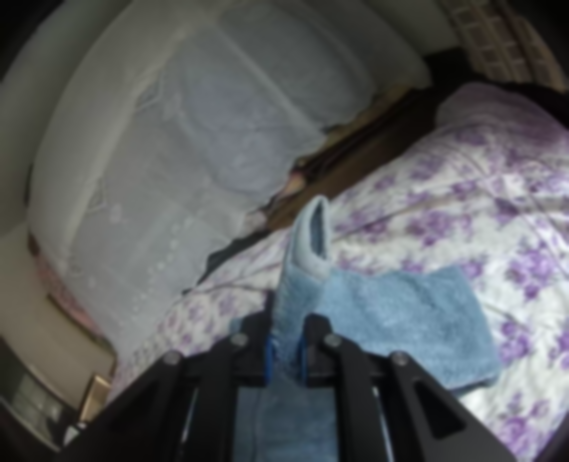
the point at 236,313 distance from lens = 46.5 cm
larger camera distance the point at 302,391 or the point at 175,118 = The point at 175,118
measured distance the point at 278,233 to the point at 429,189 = 36.7 cm
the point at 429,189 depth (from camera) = 25.9 cm
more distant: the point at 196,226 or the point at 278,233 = The point at 196,226
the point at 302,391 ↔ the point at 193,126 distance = 65.8 cm
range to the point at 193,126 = 52.5 cm
